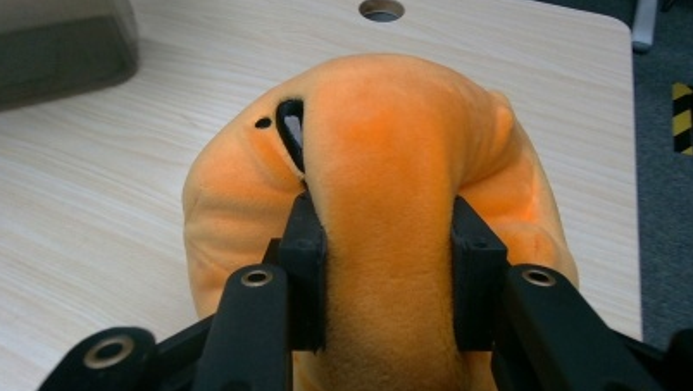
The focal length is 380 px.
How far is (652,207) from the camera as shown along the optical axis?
3.242 ft

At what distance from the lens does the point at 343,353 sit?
0.264 feet

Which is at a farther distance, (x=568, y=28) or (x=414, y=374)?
(x=568, y=28)

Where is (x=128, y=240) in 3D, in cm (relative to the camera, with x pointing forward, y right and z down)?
(24.4, -14.4, 2.9)

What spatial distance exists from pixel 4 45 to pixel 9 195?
0.112m

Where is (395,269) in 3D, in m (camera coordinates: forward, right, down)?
(0.081, 0.011, 0.016)

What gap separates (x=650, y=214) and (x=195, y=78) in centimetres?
114.3

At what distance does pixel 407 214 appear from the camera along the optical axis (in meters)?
0.084

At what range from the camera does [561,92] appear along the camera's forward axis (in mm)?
329

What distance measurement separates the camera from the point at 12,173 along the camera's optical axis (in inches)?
10.75

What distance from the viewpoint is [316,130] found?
90 mm

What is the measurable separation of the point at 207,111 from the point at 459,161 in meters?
0.264

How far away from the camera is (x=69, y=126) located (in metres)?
0.299

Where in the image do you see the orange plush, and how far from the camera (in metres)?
(385, 202), 0.084 metres

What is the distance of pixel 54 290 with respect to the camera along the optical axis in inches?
8.86

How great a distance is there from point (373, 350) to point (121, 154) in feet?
0.915

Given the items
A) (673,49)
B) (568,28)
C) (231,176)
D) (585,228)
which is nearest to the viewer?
(231,176)

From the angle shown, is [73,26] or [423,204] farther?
[73,26]
